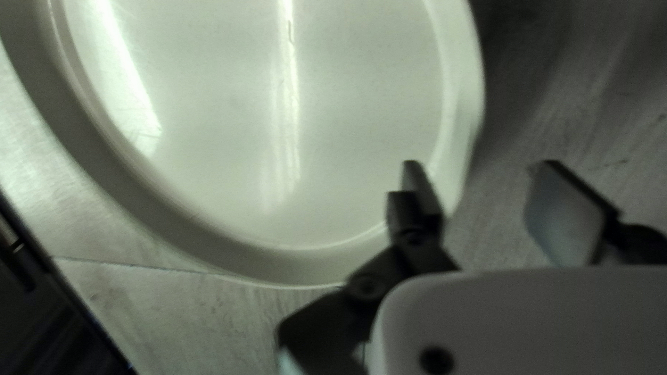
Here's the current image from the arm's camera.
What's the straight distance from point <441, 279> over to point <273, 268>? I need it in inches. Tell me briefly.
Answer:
The estimated distance from point <273, 268> to point <441, 279> is 8.1 inches.
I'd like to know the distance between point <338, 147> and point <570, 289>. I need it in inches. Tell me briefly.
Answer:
As the crow flies, point <338, 147> to point <570, 289> is 6.3 inches.
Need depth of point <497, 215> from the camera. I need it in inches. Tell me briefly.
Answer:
The image puts point <497, 215> at a depth of 9.5 inches.
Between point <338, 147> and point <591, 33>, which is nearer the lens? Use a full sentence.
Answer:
Looking at point <591, 33> and point <338, 147>, what sits nearer the lens is point <591, 33>.
